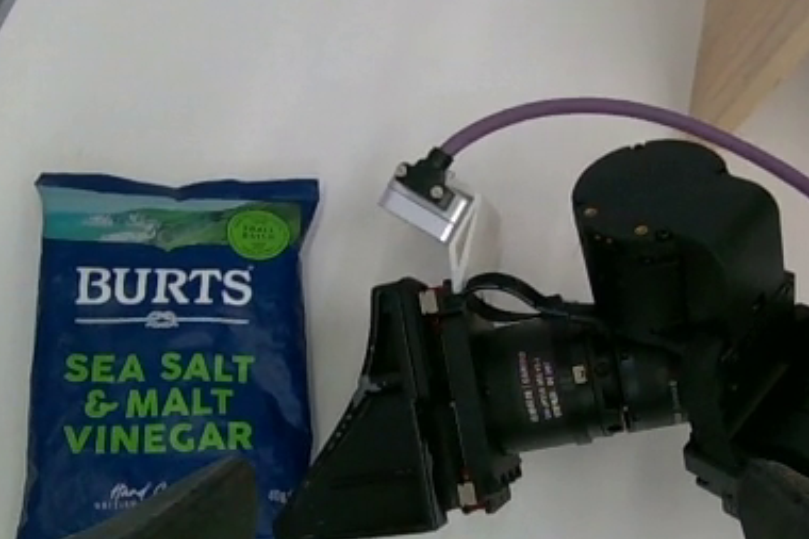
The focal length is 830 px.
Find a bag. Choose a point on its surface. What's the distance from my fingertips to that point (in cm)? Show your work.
Where the fingertips would meet: at (503, 480), depth ≈ 14.9 cm
Bag: at (173, 341), depth ≈ 38.5 cm
Forward = object depth − fingertip depth = 38.5 − 14.9 = 23.6 cm
Right of the fingertips ≈ -15.7 cm
Down from the fingertips ≈ -3.3 cm
Straight-line distance = √(forward² + right² + down²) = √(23.6² + (-15.7)² + (-3.3)²) = 28.5 cm
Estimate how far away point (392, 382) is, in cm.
33.3
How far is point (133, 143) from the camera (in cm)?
43.6
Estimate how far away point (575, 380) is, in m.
0.33
